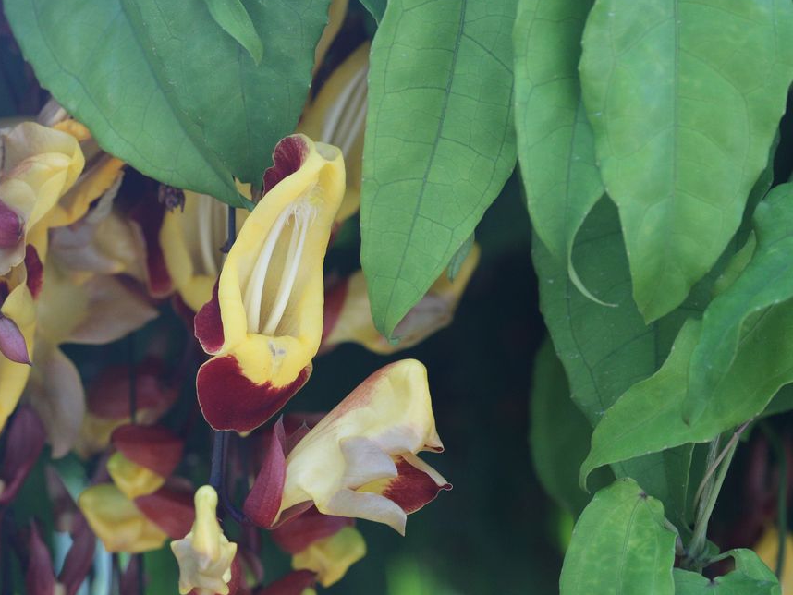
The estimated width of the yellow flower tube seen at (272, 290) is 1.9 cm.
The span of the maroon petal lip seen at (240, 395) from edge to edge is 1.7 cm.
From one end to the other, the yellow flower tube seen at (272, 290) is roughly 5.2 cm.
